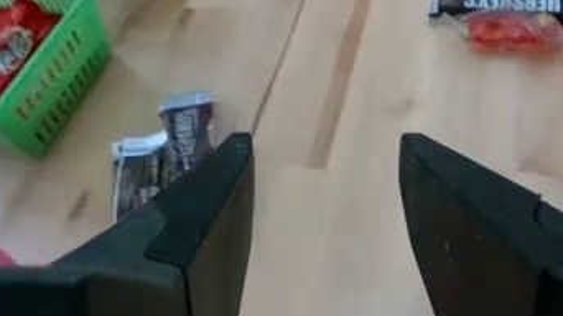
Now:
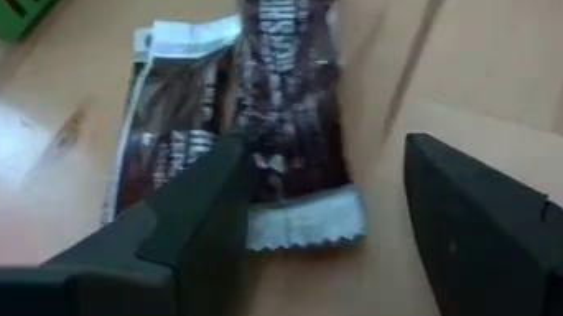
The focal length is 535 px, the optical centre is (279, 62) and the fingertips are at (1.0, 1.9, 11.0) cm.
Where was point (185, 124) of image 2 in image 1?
[145, 185]
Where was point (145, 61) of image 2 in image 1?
[120, 159]
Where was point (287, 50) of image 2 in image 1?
[190, 145]
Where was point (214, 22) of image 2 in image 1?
[153, 135]
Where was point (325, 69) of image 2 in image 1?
[207, 152]
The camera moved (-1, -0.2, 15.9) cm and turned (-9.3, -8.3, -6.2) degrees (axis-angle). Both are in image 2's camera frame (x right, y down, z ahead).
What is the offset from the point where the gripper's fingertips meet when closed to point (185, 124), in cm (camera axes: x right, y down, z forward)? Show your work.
Match in image 1: (145, 185)
Lens distortion: too large to triangulate
Depth ≈ 12.7 cm
Right of the camera = (x - centre x) × depth / focal length = (185 - 279) × 12.7 / 535 = -2.2 cm
Down from the camera = (y - centre y) × depth / focal length = (124 - 62) × 12.7 / 535 = 1.5 cm
From the fingertips = (right, down, depth) - fingertips = (-2.2, 1.5, 12.7) - (1.0, 1.9, 11.0) = (-3.2, -0.4, 1.7) cm
Between the fingers? no
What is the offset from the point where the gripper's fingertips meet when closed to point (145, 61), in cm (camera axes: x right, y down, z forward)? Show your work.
Match in image 1: (120, 159)
Lens distortion: small
Corrected for the turn = (120, 159) rotated by (9.3, 8.3, 6.2) degrees = (199, 57)
Disparity in x = 199 - 145 = 54 px
Pixels from centre = 199 - 279 = -80 px
Depth = (focal length × move right - pixels from centre × move ahead) / disparity = (535 × (-1) - (-80) × 15.9) / 54 = (-535 - (-1272)) / 54 = 737 / 54 = 13.6 cm
Right of the camera = (x - centre x) × depth / focal length = (145 - 279) × 13.6 / 535 = -3.4 cm
Down from the camera = (y - centre y) × depth / focal length = (61 - 62) × 13.6 / 535 = 0.0 cm
From the fingertips = (right, down, depth) - fingertips = (-3.4, 0.0, 13.6) - (1.0, 1.9, 11.0) = (-4.4, -1.9, 2.6) cm
Between the fingers? no
